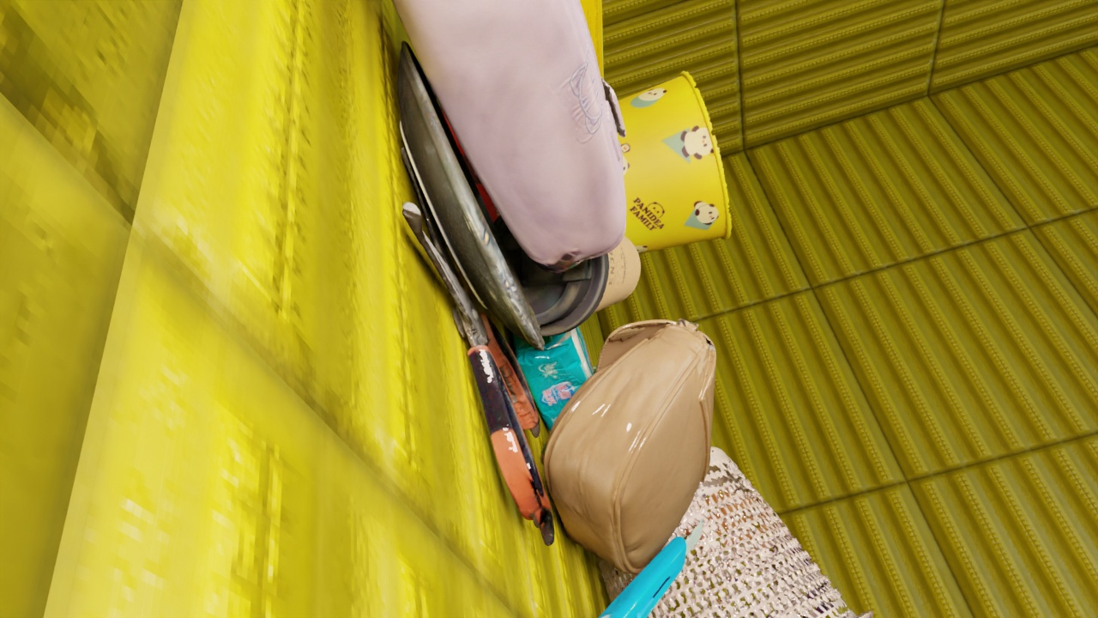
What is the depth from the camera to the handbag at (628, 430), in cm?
57.7
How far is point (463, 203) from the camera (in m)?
0.42
